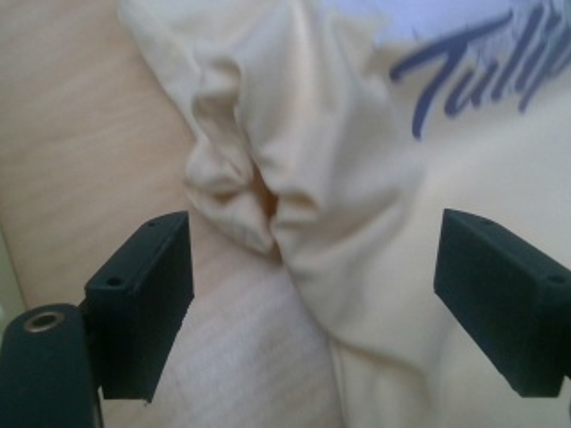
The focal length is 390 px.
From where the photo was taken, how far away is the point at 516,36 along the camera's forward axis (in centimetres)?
16.8

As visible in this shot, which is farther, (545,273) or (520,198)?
(520,198)

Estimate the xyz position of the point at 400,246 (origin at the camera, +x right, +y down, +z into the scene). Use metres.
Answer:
(0.043, 0.012, 0.146)

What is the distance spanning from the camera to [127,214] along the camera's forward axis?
179 mm

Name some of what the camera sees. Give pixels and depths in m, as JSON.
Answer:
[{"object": "table", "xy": [75, 134], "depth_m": 0.205}, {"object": "shirt", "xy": [289, 170], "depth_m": 0.147}]

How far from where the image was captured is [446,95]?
16.8 centimetres

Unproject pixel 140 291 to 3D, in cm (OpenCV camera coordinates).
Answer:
(-2.6, 1.4, 6.9)

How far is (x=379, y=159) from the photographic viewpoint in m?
0.157

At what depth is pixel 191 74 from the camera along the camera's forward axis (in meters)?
0.200

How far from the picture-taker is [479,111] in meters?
0.167

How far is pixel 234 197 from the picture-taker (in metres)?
0.166

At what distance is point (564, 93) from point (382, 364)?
0.450 feet

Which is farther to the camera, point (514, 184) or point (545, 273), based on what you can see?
point (514, 184)

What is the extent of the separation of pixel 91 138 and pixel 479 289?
0.638 feet

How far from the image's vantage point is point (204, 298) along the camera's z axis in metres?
0.156

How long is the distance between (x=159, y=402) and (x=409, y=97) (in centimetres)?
15.8

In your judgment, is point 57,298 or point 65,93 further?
point 65,93

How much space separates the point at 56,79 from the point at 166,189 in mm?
114
